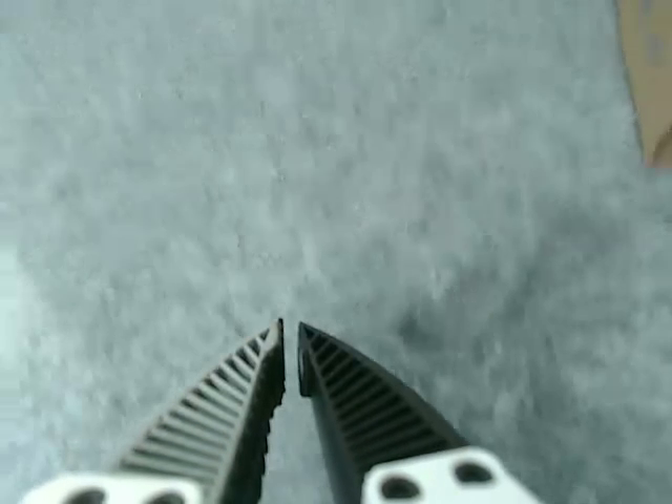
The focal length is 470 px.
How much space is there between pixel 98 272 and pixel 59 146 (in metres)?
0.088

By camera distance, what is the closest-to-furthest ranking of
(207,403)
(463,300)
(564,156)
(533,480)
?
(207,403)
(533,480)
(463,300)
(564,156)

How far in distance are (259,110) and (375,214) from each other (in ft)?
0.288

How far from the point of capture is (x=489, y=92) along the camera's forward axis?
0.218 meters

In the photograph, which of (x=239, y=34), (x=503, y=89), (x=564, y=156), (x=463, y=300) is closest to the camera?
(x=463, y=300)

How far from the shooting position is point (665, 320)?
0.524 ft

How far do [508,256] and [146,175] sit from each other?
169 mm

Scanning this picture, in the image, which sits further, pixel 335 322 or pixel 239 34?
pixel 239 34

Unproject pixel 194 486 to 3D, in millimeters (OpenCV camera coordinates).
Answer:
(-21, 35, 72)

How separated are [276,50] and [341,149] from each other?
0.082 meters

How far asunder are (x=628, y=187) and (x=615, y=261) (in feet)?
0.110

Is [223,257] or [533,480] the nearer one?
[533,480]

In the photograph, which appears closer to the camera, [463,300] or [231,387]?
[231,387]

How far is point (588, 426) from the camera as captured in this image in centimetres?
14.9

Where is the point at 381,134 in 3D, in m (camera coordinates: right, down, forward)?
(0.021, -0.054, 0.217)

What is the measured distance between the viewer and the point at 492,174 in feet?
0.647

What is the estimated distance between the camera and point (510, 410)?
0.155 metres

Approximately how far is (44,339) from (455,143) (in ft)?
0.633

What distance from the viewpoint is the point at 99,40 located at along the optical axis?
0.955ft

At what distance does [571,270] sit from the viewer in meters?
0.173

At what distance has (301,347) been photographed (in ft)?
0.395

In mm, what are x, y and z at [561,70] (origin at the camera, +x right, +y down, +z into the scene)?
(104, -84, 218)

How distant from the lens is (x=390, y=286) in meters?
0.182
